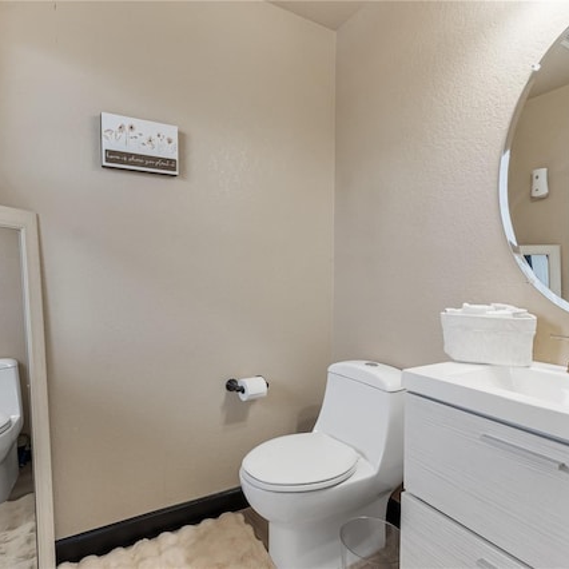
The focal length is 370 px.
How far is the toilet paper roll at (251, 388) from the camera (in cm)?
175.7
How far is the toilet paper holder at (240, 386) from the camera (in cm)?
177.8
